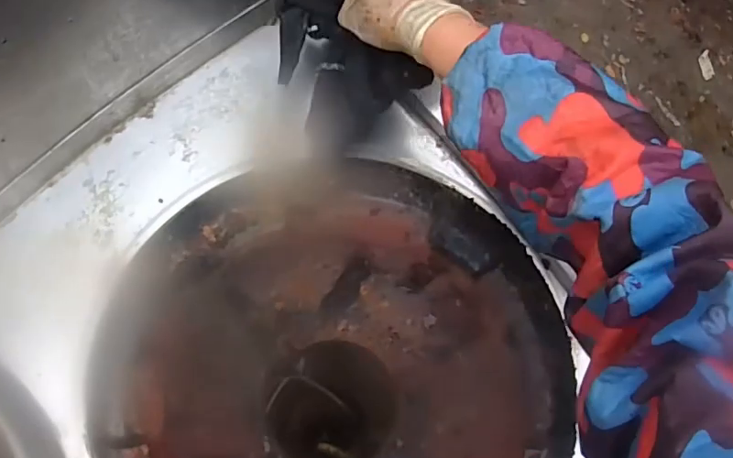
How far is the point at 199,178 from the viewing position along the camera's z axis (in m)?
0.511

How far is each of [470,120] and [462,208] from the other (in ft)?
0.326

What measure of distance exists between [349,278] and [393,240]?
7.4cm

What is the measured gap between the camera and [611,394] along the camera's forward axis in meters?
0.239

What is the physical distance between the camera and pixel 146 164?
0.504 meters

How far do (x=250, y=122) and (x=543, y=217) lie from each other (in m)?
0.317

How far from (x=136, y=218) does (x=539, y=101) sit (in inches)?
14.30

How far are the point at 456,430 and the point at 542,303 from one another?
0.142 meters

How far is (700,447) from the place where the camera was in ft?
0.595

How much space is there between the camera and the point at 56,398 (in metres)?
0.436

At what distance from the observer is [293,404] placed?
40.17 inches

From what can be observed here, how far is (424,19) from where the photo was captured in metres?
0.371

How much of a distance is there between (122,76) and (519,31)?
1.092ft

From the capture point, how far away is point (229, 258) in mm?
403

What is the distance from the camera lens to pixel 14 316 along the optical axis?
0.442 metres

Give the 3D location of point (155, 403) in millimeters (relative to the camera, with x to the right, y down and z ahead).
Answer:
(-161, 135, 397)

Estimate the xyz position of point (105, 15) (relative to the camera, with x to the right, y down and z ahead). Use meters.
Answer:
(-0.200, -0.177, 0.390)

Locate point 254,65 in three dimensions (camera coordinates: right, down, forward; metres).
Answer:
(-0.109, -0.168, 0.544)
